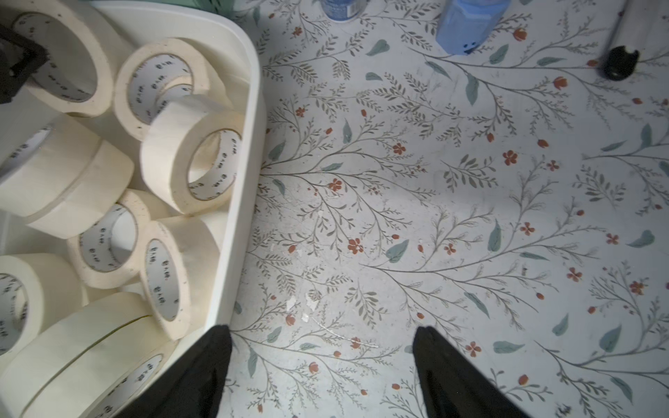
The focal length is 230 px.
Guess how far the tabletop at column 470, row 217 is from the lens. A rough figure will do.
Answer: Looks like 28 centimetres.
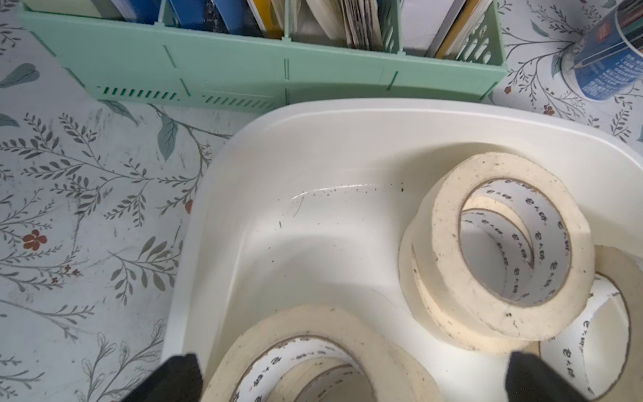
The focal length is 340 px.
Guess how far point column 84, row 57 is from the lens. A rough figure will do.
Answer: Looks like 25 centimetres.
